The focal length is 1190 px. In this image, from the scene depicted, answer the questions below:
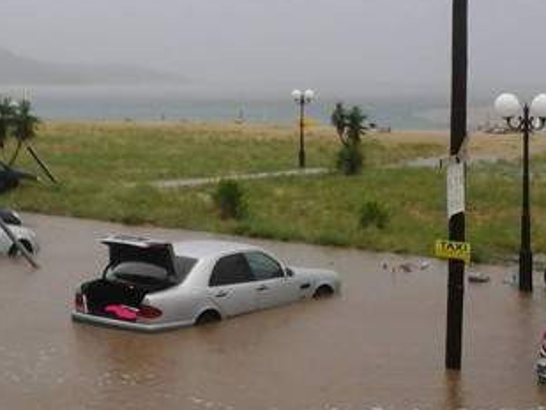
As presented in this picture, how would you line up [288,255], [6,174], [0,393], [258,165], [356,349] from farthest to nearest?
[258,165], [6,174], [288,255], [356,349], [0,393]

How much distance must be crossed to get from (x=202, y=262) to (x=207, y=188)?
2105cm

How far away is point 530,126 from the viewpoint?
19815 millimetres

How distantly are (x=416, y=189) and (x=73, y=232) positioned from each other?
1348 centimetres

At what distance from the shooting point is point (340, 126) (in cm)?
4595

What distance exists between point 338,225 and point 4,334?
46.1 feet

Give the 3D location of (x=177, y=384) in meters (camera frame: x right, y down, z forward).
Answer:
(-0.98, 1.84, 12.17)

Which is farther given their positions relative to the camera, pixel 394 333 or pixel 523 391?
pixel 394 333

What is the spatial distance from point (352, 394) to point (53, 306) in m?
6.06

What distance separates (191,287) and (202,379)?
2530 millimetres

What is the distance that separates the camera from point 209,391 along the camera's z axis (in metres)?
11.9

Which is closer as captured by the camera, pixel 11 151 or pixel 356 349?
pixel 356 349

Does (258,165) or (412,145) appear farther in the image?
(412,145)

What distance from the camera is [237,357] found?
44.4 feet

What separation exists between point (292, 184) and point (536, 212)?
395 inches

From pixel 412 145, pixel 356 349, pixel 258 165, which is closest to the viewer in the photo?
pixel 356 349

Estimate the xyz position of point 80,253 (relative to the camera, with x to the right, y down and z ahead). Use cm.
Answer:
(-370, 93, 2265)

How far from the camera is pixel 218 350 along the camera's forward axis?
13.8 m

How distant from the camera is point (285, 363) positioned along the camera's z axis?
13357 mm

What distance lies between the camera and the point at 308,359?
13571 mm

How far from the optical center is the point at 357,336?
49.5ft

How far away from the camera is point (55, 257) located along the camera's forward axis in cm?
2201

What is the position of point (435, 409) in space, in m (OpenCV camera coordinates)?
(1.57, 1.97, 11.56)
